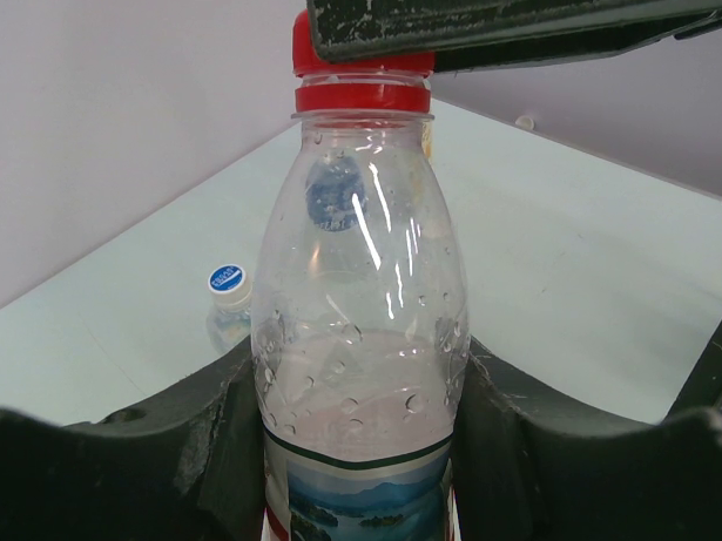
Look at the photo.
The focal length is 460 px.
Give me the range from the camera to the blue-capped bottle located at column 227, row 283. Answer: Approx. 13.4 inches.
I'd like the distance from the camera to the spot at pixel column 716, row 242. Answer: Approx. 21.7 inches.
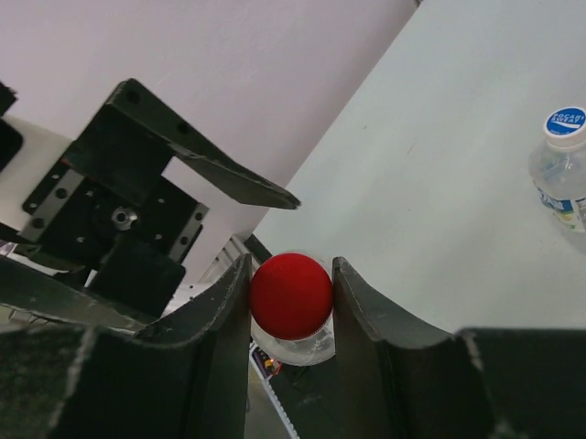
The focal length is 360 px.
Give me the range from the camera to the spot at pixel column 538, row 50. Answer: Approx. 21.3 inches.
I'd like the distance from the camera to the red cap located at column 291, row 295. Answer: Approx. 5.0 inches.
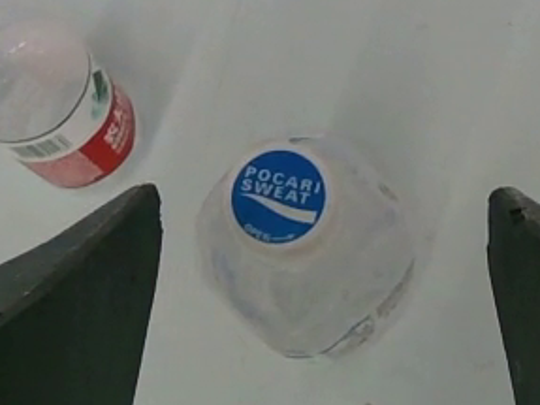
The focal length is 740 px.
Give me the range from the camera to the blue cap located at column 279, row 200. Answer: Approx. 7.4 inches.
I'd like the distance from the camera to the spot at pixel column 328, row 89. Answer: Approx. 15.9 inches.
